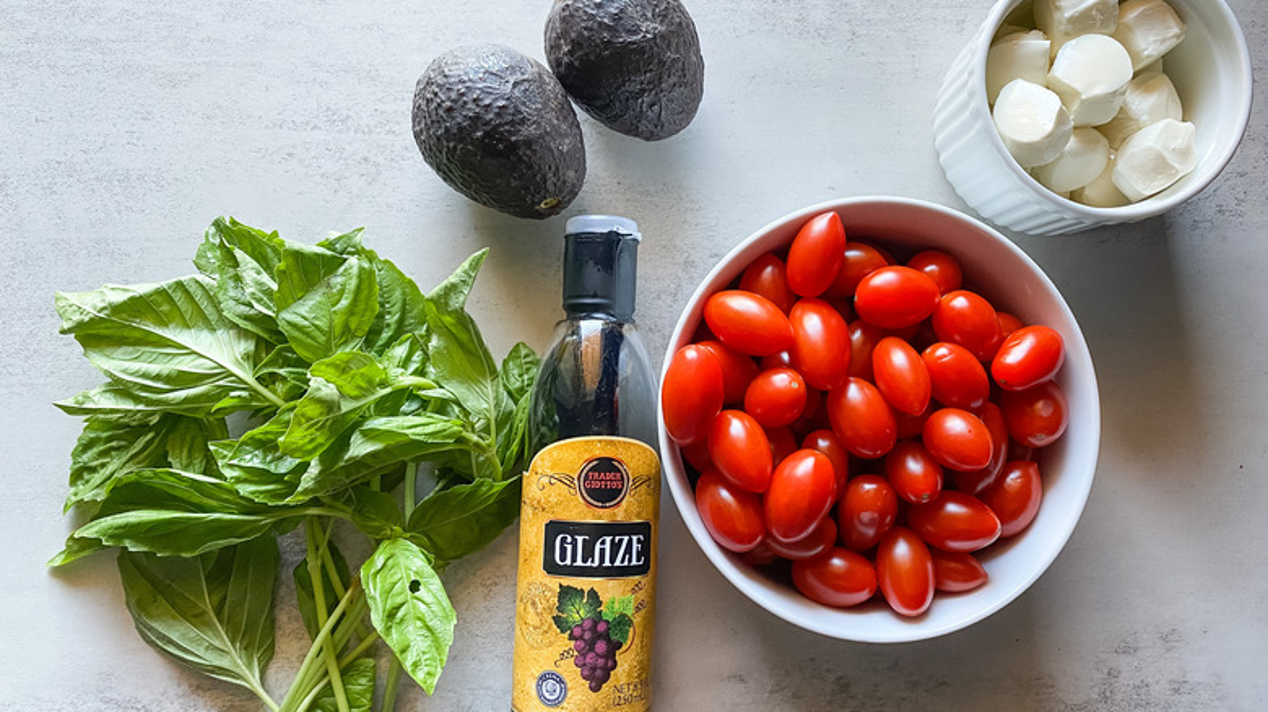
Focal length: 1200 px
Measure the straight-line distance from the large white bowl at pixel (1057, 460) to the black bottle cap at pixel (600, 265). 19.7 cm
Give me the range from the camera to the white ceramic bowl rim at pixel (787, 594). 47.2 cm
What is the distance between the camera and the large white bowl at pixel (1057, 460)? 47.8 cm
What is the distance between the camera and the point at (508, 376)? 50.3 cm
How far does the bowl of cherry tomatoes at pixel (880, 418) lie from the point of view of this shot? 44.9 cm
